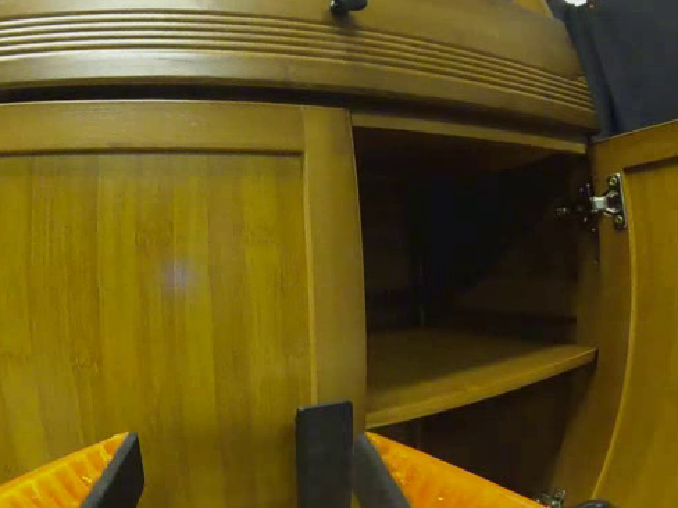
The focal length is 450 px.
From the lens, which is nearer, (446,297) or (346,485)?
(346,485)

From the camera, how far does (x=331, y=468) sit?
0.210m

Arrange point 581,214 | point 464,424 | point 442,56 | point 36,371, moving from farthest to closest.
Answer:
point 464,424
point 581,214
point 442,56
point 36,371

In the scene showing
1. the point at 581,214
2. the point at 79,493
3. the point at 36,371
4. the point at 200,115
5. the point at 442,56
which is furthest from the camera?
the point at 581,214

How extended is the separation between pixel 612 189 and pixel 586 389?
0.220 meters

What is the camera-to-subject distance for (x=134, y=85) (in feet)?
0.664

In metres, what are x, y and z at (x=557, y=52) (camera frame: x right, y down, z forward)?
(0.225, -0.215, 0.355)

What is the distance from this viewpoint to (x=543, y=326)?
44.9 centimetres

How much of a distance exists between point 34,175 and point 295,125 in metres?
0.145

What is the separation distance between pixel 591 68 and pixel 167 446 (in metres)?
1.355

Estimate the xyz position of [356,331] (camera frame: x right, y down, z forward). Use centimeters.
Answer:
(1.1, 5.0, 24.9)

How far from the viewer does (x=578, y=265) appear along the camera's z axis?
1.319 ft

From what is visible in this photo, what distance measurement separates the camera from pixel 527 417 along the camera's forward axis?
47.2 cm

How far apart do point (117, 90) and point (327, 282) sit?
166 millimetres

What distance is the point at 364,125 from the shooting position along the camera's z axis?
268mm

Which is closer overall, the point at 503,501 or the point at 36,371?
the point at 503,501

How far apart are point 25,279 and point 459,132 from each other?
0.295 meters

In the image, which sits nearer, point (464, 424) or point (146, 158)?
point (146, 158)

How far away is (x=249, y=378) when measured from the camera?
0.729 feet

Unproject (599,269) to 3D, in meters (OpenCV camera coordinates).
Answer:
(0.254, 0.019, 0.376)

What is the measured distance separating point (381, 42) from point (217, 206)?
0.171 m

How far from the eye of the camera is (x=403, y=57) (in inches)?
10.77

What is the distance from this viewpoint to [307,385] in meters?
0.236
